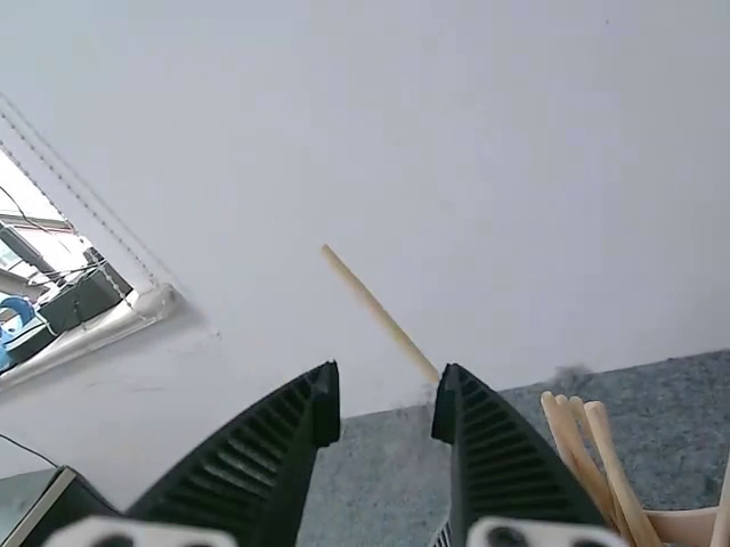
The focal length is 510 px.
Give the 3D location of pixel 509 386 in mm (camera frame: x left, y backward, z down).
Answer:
(-142, -550, 121)

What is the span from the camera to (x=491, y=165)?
15.91 inches

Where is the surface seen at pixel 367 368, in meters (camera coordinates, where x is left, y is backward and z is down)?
(0.010, -0.599, 0.110)

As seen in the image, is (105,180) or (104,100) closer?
(104,100)

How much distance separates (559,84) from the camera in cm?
35.5

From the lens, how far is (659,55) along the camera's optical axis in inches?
12.90

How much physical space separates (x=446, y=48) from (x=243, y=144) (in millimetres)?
198

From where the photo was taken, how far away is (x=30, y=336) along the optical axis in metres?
0.768

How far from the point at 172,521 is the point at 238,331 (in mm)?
564

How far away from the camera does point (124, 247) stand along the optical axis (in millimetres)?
583

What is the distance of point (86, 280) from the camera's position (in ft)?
2.207

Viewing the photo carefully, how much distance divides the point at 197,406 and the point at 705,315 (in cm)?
64.9

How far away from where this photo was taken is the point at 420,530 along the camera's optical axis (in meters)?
0.485

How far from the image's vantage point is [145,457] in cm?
92.2

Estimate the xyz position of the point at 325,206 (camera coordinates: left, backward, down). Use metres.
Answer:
(0.047, -0.473, -0.062)

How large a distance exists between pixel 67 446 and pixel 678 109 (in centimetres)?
111.5

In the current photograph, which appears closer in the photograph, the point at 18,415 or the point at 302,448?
the point at 302,448

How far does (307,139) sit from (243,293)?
0.712 feet

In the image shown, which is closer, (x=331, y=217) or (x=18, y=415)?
(x=331, y=217)

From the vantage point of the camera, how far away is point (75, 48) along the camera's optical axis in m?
0.447

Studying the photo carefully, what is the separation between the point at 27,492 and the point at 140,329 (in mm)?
739

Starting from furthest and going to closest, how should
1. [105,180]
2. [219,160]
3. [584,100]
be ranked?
[105,180] → [219,160] → [584,100]

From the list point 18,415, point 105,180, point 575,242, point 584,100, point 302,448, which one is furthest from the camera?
point 18,415
